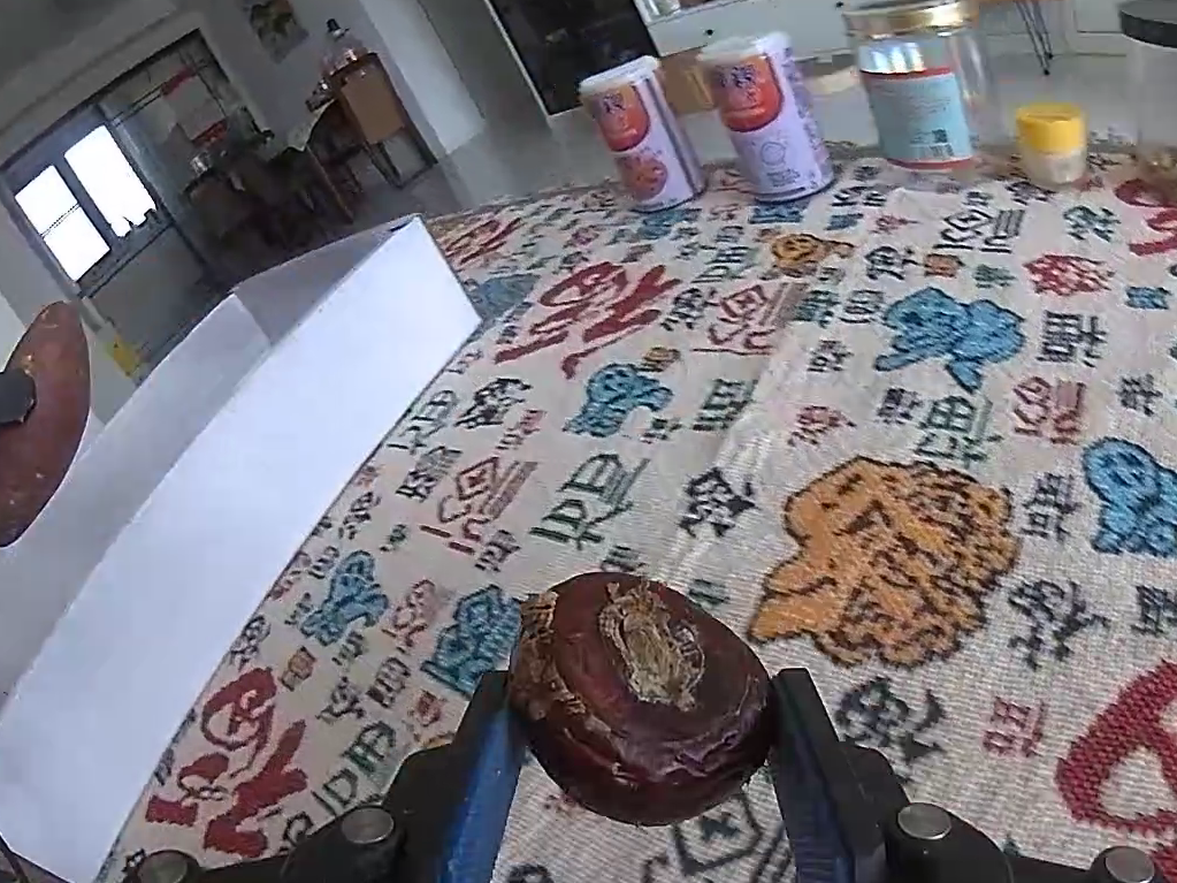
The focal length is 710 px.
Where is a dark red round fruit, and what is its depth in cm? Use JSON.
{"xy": [642, 713], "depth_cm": 9.7}
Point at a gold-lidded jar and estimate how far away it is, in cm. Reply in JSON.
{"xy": [918, 80], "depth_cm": 35.2}
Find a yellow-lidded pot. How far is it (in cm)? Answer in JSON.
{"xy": [1051, 143], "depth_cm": 33.7}
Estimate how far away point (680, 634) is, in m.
0.11
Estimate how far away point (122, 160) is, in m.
3.92
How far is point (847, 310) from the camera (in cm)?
35.0
